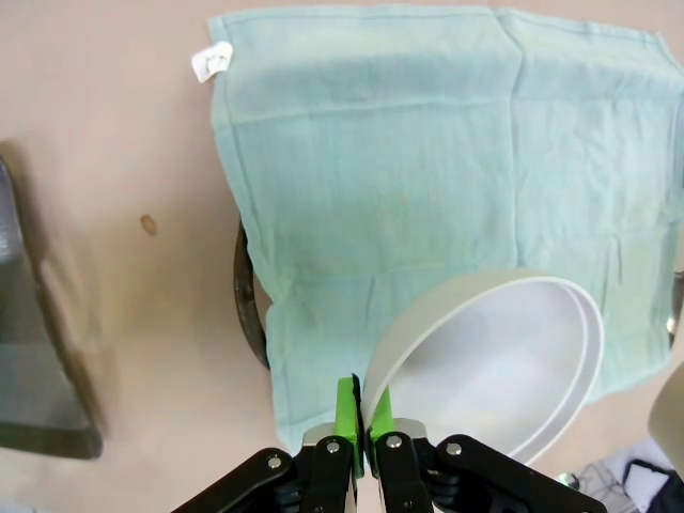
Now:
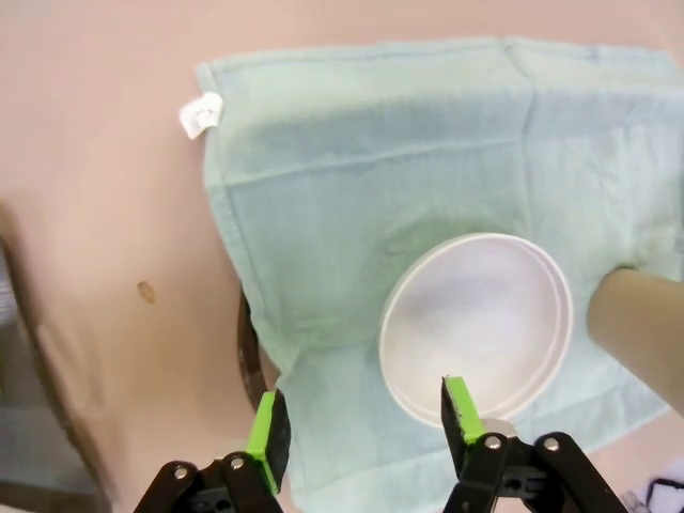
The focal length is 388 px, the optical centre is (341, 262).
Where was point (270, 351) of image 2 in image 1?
[264, 281]
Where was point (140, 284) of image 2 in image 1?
[143, 218]
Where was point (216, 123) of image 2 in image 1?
[225, 68]
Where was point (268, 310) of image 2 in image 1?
[264, 243]
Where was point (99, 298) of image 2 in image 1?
[104, 231]
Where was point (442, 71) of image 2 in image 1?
[438, 32]
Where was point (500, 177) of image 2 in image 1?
[487, 134]
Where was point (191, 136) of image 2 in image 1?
[201, 80]
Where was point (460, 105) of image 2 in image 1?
[452, 64]
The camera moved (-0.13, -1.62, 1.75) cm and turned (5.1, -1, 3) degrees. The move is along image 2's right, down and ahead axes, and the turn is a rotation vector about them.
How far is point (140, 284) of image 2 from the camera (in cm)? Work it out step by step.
Same point in image 1: (143, 218)
Lens distortion: too large to triangulate
Depth ≈ 23.1 cm
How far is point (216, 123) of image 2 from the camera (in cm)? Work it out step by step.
Same point in image 1: (225, 68)
Lens distortion: too large to triangulate
Depth ≈ 19.9 cm
